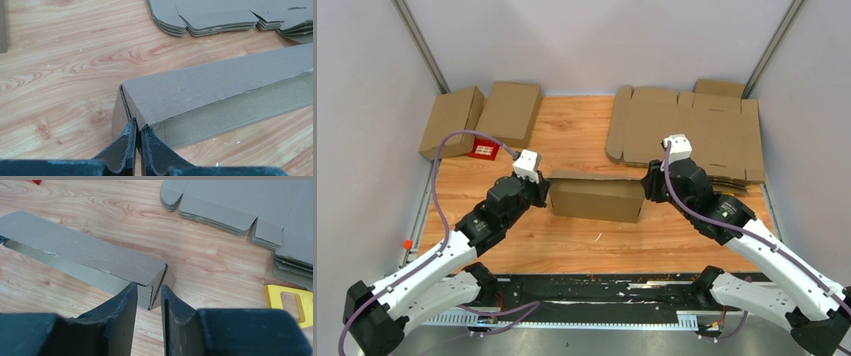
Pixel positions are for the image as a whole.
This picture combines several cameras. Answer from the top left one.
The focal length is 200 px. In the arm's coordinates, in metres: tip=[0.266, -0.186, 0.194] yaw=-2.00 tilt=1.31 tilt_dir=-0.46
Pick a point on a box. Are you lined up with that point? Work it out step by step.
Box: pixel (218, 85)
Going straight down, the gripper lands at: (138, 124)
Offset right in the picture ≈ 0.059 m
Offset up in the picture ≈ 0.029 m
Picture right, in the arm's axes = (cos(yaw), sin(yaw)) = (cos(-2.00), sin(-2.00)) = (-0.416, -0.909)
Picture up, in the arm's axes = (-sin(yaw), cos(yaw)) = (0.909, -0.416)
Move = offset right × picture right + offset up × picture up = 0.059 × (-0.416, -0.909) + 0.029 × (0.909, -0.416) = (0.002, -0.066) m
Target = tip + move = (0.266, -0.186) + (0.002, -0.066) = (0.268, -0.252) m
Length of the move = √(0.002² + (-0.066)²) = 0.066 m
Lined up (within 0.02 m)? 0.066 ≥ 0.02, so no
